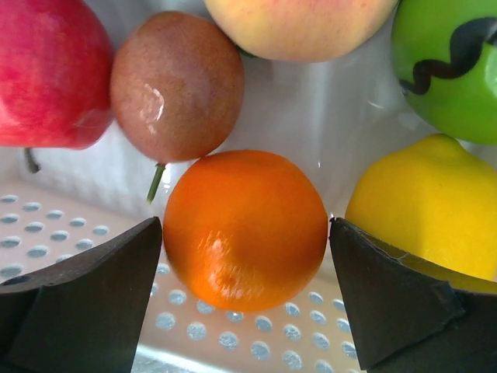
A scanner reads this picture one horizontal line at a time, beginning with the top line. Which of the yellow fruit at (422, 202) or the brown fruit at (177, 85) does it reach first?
The brown fruit
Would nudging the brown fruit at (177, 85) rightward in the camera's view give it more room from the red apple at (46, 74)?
Yes
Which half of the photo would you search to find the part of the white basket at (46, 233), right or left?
Left
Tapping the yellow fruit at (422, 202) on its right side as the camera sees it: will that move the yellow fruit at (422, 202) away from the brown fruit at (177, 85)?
No
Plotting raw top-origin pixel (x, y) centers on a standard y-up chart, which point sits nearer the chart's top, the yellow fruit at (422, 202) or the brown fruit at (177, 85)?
The yellow fruit
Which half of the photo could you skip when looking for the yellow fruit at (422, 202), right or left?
Left
